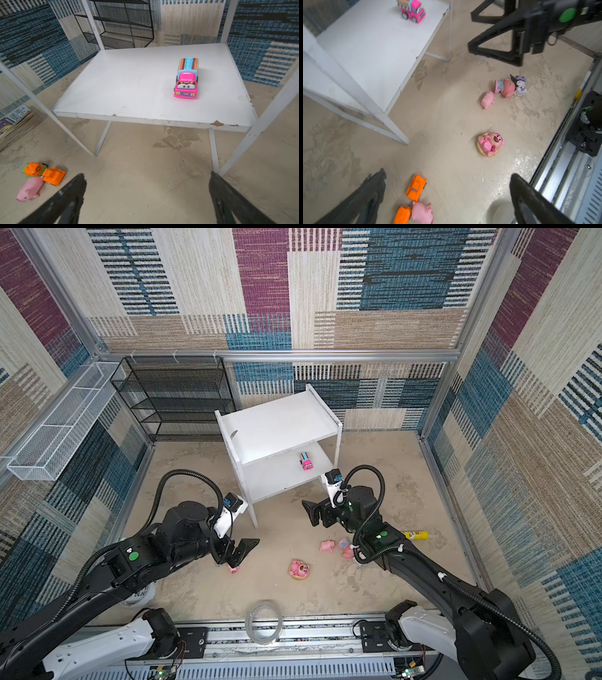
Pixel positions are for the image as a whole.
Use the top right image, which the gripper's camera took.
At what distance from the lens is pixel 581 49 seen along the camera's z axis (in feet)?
1.669

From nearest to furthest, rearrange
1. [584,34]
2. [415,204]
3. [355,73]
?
[355,73], [415,204], [584,34]

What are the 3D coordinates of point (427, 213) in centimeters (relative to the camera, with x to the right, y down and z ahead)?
(-4.8, 18.2, 24.8)

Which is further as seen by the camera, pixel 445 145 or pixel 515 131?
pixel 515 131

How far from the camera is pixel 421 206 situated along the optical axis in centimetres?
25.5

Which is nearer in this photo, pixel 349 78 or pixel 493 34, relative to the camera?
pixel 349 78

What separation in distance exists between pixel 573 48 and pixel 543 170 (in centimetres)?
47.7

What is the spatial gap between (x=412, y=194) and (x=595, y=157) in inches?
17.86

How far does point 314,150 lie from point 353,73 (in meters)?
0.251

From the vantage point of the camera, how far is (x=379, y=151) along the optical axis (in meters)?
0.311

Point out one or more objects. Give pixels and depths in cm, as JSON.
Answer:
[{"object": "bear", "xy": [490, 143], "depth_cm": 30.5}, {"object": "orange car", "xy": [416, 187], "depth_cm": 25.9}, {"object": "worktop", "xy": [375, 47], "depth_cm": 22.2}]

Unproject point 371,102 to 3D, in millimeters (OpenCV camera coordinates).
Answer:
(-92, -10, 141)

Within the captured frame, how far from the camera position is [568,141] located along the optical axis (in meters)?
0.355

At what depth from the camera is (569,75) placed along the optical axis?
0.446 m

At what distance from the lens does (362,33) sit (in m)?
0.235

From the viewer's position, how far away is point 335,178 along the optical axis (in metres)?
0.281

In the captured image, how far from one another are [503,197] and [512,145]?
11.6 centimetres

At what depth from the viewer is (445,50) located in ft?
1.492
